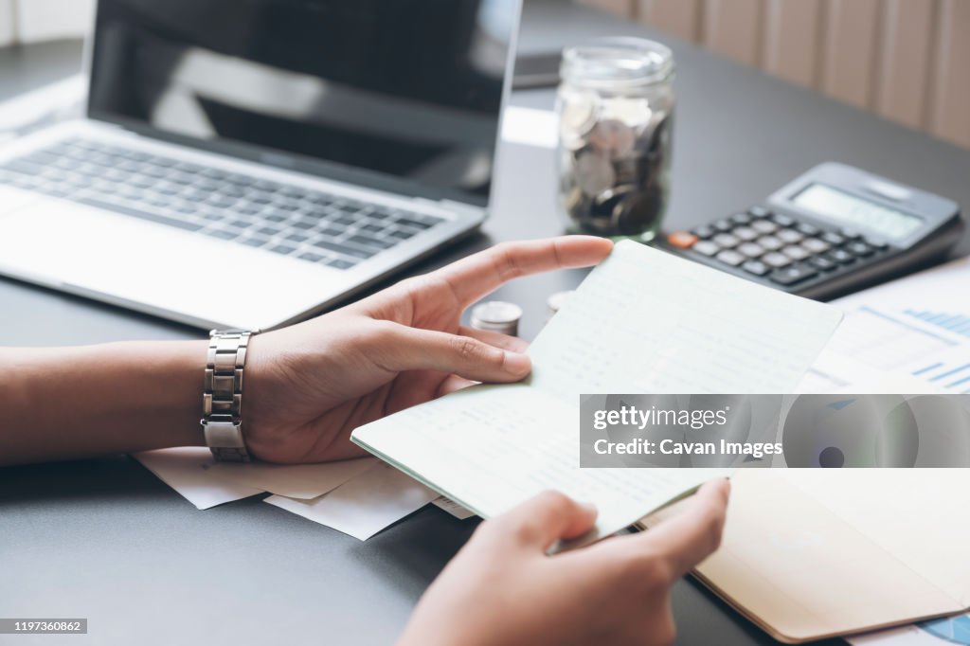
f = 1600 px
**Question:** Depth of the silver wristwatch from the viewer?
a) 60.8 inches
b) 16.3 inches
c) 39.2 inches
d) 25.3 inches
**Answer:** d)

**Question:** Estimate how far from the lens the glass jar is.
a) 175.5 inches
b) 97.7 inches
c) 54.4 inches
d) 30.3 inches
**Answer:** d)

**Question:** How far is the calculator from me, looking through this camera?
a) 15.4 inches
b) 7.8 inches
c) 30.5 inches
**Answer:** c)

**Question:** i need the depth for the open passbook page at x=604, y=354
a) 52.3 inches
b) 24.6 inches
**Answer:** b)

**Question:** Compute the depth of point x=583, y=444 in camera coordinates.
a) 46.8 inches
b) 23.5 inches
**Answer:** b)

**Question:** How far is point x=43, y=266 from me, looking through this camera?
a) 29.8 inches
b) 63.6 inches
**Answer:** a)

